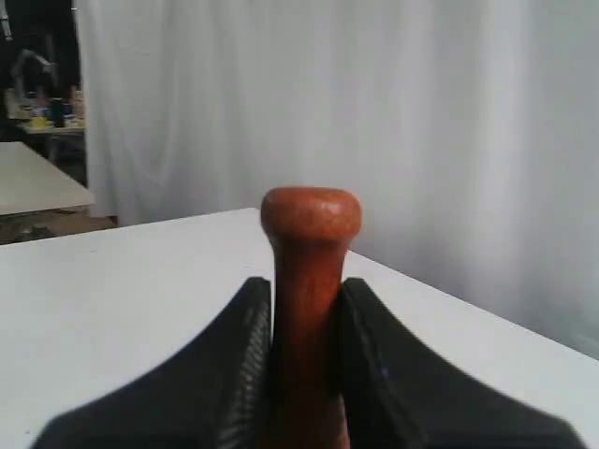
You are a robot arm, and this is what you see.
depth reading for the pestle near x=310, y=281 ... 107 mm
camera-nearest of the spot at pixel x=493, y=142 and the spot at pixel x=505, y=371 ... the spot at pixel x=505, y=371
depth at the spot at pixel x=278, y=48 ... 1026 mm
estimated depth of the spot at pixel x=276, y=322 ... 90 mm
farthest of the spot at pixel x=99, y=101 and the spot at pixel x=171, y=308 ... the spot at pixel x=99, y=101
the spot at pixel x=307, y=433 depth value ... 99 mm
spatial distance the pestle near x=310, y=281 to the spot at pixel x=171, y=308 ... 593 mm
